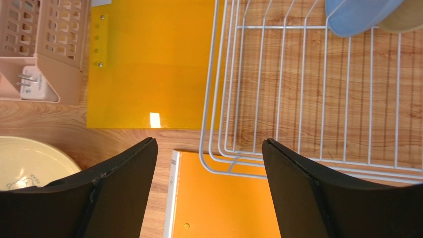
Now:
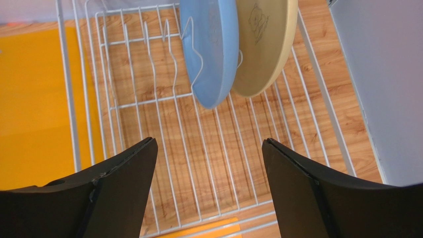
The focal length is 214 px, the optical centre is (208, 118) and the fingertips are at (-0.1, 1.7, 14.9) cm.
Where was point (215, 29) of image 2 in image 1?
out of view
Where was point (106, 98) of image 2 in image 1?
[233, 18]
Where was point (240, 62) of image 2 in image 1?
out of view
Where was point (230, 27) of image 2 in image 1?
out of view
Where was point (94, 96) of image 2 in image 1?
[221, 16]
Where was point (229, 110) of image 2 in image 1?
[363, 56]
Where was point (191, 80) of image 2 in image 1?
[327, 13]
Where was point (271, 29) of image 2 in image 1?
out of view
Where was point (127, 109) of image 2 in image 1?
[250, 33]
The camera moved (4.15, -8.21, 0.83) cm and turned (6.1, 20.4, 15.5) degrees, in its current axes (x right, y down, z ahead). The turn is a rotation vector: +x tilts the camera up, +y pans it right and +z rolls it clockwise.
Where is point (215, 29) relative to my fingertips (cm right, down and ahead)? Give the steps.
In image 1: out of view, so can't triangulate
Depth by eye ≈ 20.0 cm
Right of the camera = (x - centre x) × depth / focal length = (215 - 208) × 20.0 / 214 = 0.7 cm
Down from the camera = (y - centre y) × depth / focal length = (29 - 118) × 20.0 / 214 = -8.3 cm
From the fingertips = (right, down, depth) - fingertips = (0.7, -8.3, 20.0) - (-0.1, 1.7, 14.9) = (0.8, -10.0, 5.1) cm
Between the fingers? no
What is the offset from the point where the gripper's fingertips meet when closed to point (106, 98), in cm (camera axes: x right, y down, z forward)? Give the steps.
In image 1: (233, 18)
Lens distortion: small
Without the rotation = (233, 18) rotated by (-6.1, -20.4, -15.5) degrees = (132, 48)
Parallax in y = 48 - 98 = -50 px
Pixels from centre = 48 - 118 = -70 px
Depth = (focal length × move down - pixels from centre × move ahead) / parallax = (214 × (-8.21) - (-70) × 0.83) / (-50) = (-1756.94 - (-58.1)) / (-50) = -1698.84 / (-50) = 34.0 cm
Right of the camera ≈ -16.4 cm
Down from the camera ≈ -3.2 cm
From the fingertips = (right, down, depth) - fingertips = (-16.4, -3.2, 34.0) - (-0.1, 1.7, 14.9) = (-16.3, -4.9, 19.1) cm
Between the fingers? no
